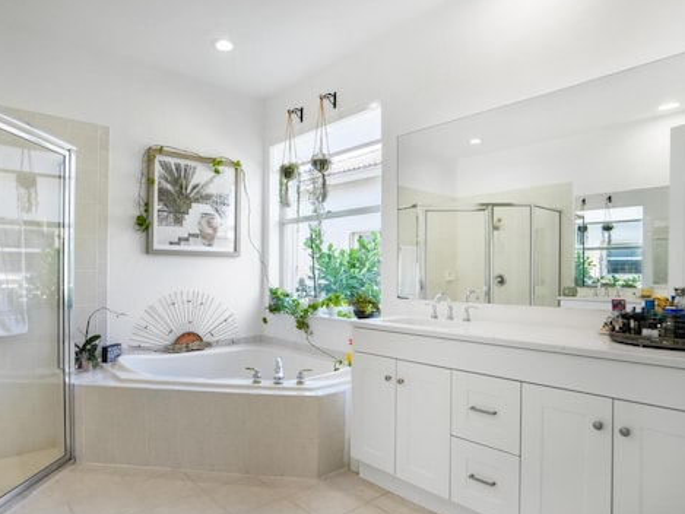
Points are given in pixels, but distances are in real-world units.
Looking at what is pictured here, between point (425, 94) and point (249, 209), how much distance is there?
69.0 inches

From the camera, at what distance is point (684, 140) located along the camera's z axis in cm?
185

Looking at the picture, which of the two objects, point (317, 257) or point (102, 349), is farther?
point (317, 257)

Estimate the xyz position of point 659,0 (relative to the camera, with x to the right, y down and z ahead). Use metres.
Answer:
(1.26, -1.03, 1.94)

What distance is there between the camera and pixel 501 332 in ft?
6.50

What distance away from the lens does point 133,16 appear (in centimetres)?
255

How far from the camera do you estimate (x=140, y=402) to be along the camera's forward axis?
233cm

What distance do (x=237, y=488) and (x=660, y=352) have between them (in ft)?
6.29

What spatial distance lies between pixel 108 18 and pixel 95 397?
2.27m

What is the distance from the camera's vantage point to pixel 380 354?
222 centimetres

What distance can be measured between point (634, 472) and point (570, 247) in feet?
3.16

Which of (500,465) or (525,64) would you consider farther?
(525,64)

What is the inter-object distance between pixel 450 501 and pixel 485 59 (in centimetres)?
222

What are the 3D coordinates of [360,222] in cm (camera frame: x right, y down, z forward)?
(13, -27, 354)

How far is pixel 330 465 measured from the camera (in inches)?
93.8

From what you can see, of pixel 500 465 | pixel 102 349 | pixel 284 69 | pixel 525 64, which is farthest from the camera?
pixel 284 69

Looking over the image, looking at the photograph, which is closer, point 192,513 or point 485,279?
point 192,513

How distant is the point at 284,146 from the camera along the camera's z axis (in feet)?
12.2

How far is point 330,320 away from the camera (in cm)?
323

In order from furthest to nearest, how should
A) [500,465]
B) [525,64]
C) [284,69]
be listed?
[284,69] > [525,64] > [500,465]

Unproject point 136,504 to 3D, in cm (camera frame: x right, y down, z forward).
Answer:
(-99, 119, 196)

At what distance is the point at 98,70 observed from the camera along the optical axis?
293cm

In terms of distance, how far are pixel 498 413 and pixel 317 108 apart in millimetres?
2487
